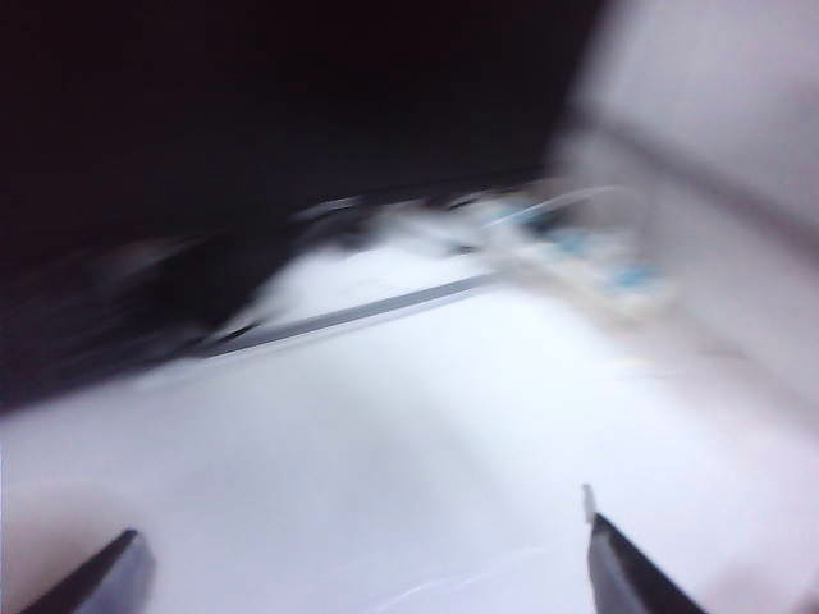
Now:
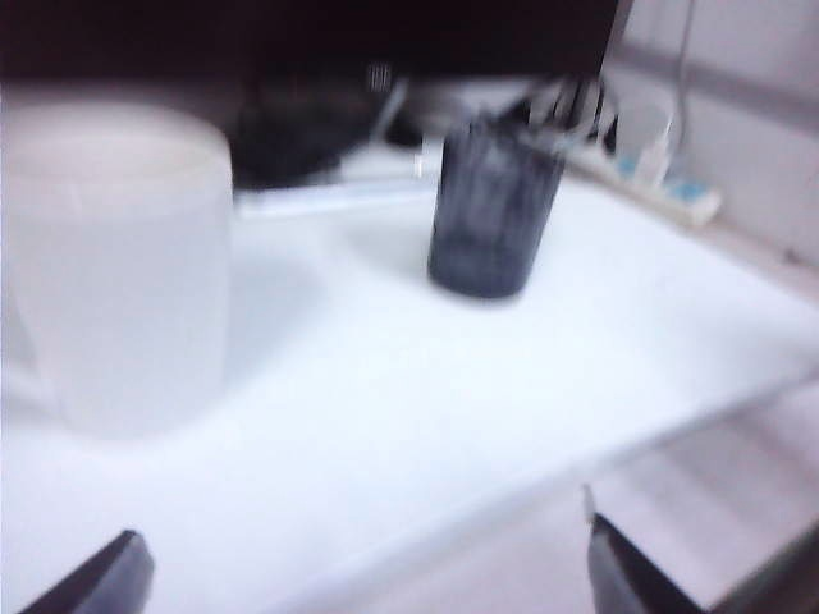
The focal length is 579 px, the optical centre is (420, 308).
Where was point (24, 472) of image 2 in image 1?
out of view
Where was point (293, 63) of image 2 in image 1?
[231, 214]
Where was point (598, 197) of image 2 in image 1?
[548, 313]
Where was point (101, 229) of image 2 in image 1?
out of view
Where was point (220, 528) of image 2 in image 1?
out of view
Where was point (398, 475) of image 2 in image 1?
out of view
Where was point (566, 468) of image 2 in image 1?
out of view
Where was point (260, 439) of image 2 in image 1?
out of view
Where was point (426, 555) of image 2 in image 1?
out of view
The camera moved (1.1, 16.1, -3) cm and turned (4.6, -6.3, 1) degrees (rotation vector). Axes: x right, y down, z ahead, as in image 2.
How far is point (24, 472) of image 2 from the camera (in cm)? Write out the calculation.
Same point in image 1: out of view, so can't triangulate
Depth by eye ≈ 23.6 cm
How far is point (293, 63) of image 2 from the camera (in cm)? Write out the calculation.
Same point in image 1: (231, 214)
Lens distortion: small
With the camera's turn undone = (231, 214) rotated by (-4.6, 6.3, -1) degrees = (300, 266)
Shift in y = 266 - 63 = 203 px
Pixels from centre = 266 - 308 = -42 px
Depth = (focal length × move down - pixels from centre × move ahead) / shift = (579 × 16.1 - (-42) × (-3)) / 203 = (9321.9 - 126) / 203 = 9195.9 / 203 = 45.3 cm
